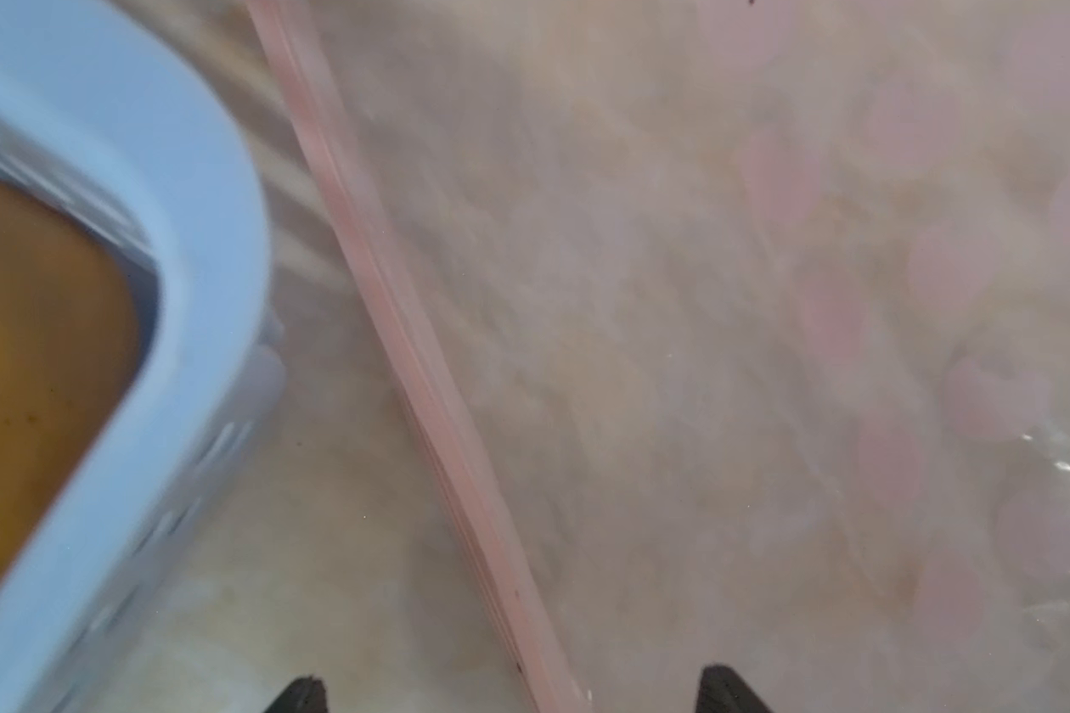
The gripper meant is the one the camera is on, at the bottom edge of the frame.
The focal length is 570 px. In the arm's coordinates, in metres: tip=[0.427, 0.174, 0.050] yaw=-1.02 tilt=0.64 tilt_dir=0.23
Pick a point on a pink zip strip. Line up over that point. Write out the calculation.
Pink zip strip: at (423, 386)
Going straight down, the gripper lands at: (482, 648)
Gap right in the picture ≈ -0.015 m
Gap up in the picture ≈ 0.054 m
Picture right, in the arm's axes = (cos(yaw), sin(yaw)) = (cos(-1.02), sin(-1.02)) = (0.523, -0.852)
Picture up, in the arm's axes = (-sin(yaw), cos(yaw)) = (0.852, 0.523)
Move = gap right * picture right + gap up * picture up = -0.015 * (0.523, -0.852) + 0.054 * (0.852, 0.523) = (0.038, 0.041) m
Target = tip + move = (0.427, 0.174) + (0.038, 0.041) = (0.465, 0.215) m
Distance to move = sqrt(0.038^2 + 0.041^2) = 0.056 m
Already lined up (within 0.02 m)? 0.056 >= 0.02, so no
